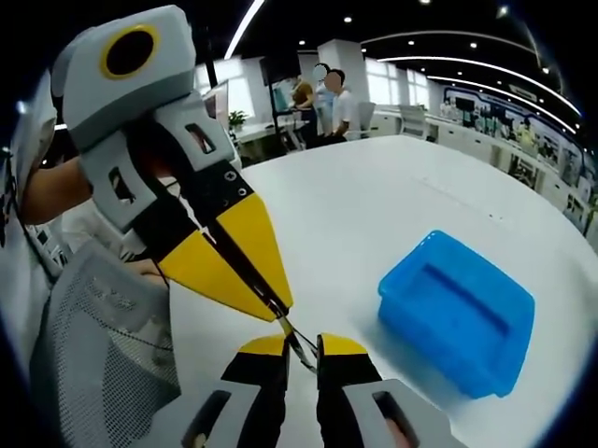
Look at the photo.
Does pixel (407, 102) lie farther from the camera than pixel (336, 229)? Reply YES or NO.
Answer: YES
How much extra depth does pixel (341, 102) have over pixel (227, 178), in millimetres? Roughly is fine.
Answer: around 1449 mm
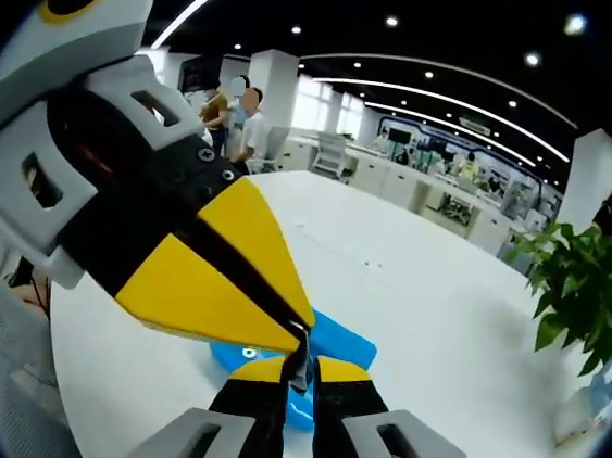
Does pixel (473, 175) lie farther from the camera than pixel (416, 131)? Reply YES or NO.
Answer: NO
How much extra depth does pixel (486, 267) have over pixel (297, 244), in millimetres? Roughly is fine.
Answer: around 90 mm
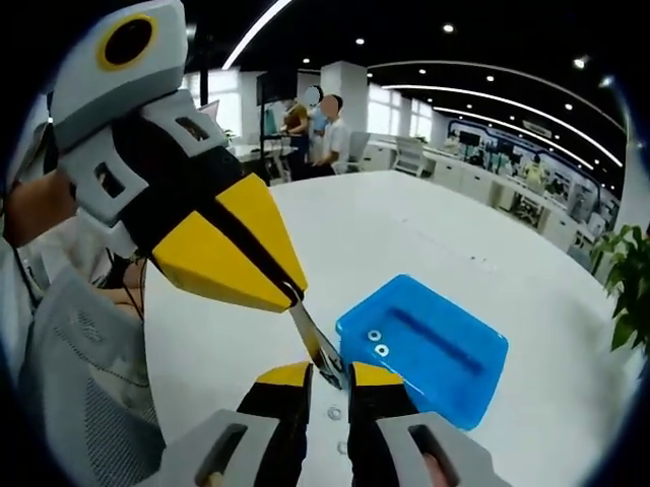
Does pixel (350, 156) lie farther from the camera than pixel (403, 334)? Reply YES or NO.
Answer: YES
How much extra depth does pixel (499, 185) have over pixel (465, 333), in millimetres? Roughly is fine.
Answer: around 1692 mm
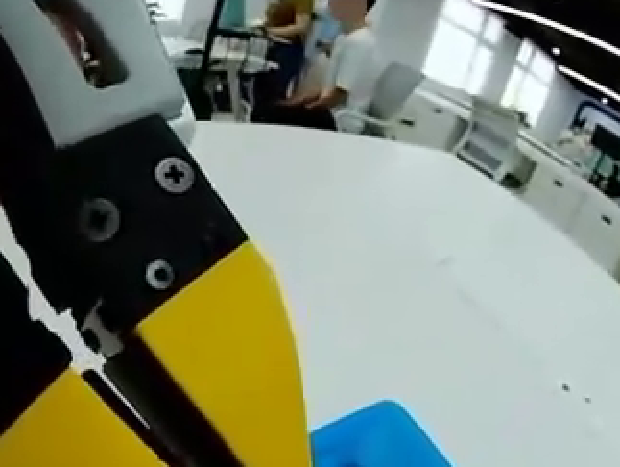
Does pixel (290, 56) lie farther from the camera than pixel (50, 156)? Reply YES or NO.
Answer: YES
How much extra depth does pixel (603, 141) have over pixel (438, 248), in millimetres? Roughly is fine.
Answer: around 3098 mm
